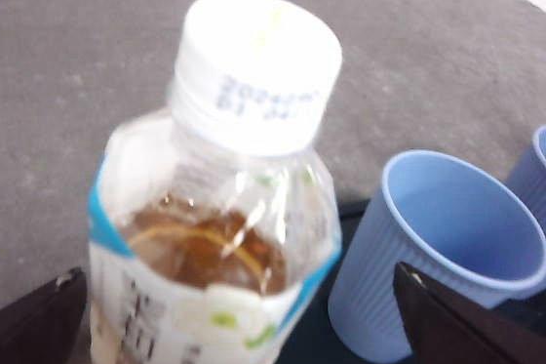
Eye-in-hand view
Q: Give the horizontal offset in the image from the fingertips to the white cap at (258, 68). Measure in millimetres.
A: right by 2 mm
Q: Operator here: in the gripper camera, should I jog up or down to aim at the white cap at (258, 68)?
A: up
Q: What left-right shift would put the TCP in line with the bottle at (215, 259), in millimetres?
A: left by 6 mm
